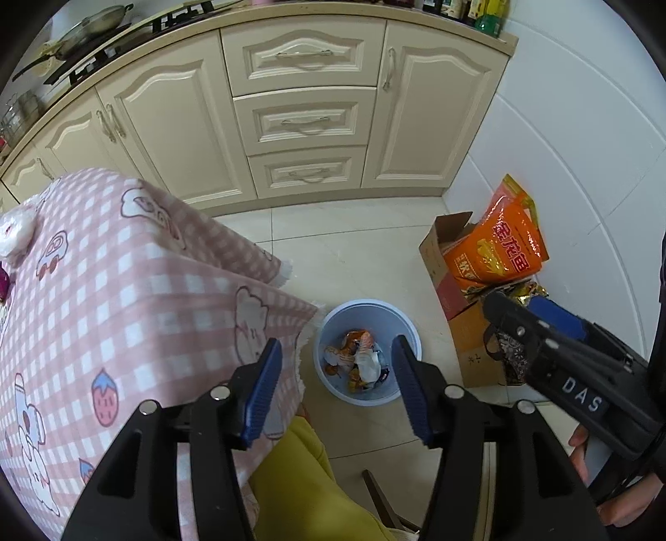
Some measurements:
Of the spot at pixel (257, 478) and the spot at pixel (209, 366), the one in front from the camera's view is the spot at pixel (209, 366).
When the worktop at (124, 291) and the spot at pixel (283, 115) are compared by camera distance, the farther is the spot at pixel (283, 115).
Straight-line distance, the worktop at (124, 291) to the spot at pixel (209, 366): 7 cm.
The image puts the spot at pixel (441, 169) at a depth of 92 cm.
Looking through the camera, the spot at pixel (266, 162) is about 78 cm away.
From the lens, the spot at pixel (463, 167) is about 88 cm away.
